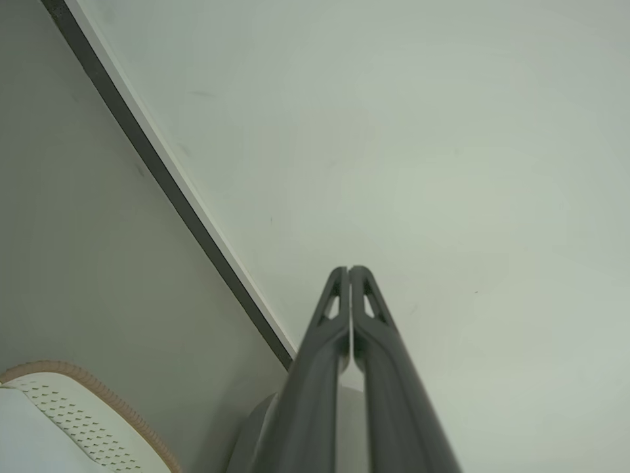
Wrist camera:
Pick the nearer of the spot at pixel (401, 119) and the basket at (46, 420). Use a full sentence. Measured from the camera, the closer of the spot at pixel (401, 119) and the basket at (46, 420) is the basket at (46, 420).
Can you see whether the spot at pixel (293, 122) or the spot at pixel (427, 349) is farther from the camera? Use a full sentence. Of the spot at pixel (293, 122) and the spot at pixel (427, 349), the one with the larger depth is the spot at pixel (427, 349).
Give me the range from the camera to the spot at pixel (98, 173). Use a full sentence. The range from the camera to the spot at pixel (98, 173) is 613 mm.
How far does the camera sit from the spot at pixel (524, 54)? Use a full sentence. The camera is separated from the spot at pixel (524, 54) by 507 mm.
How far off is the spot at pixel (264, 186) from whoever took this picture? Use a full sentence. The camera is separated from the spot at pixel (264, 186) by 704 mm.
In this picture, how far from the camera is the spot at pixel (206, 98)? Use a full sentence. From the lens, the spot at pixel (206, 98) is about 634 mm away.
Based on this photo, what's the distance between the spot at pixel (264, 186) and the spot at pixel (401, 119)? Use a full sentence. The straight-line distance between the spot at pixel (264, 186) and the spot at pixel (401, 119) is 309 mm.
